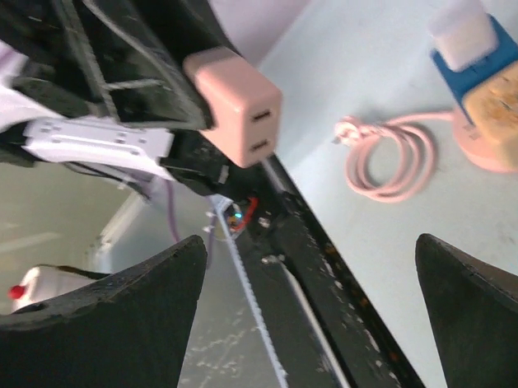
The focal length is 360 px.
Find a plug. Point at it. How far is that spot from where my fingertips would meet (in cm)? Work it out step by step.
Where the fingertips would meet: pixel (309, 241), depth ≈ 14.9 cm
Plug: pixel (241, 95), depth ≈ 15.1 cm
Ahead = object depth − fingertip depth = 15.1 − 14.9 = 0.2 cm
Right of the fingertips ≈ -2.9 cm
Down from the fingertips ≈ -6.2 cm
Distance = √(ahead² + right² + down²) = √(0.2² + (-2.9)² + (-6.2)²) = 6.8 cm
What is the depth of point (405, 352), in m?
0.34
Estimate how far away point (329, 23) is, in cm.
60.5
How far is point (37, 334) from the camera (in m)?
0.06
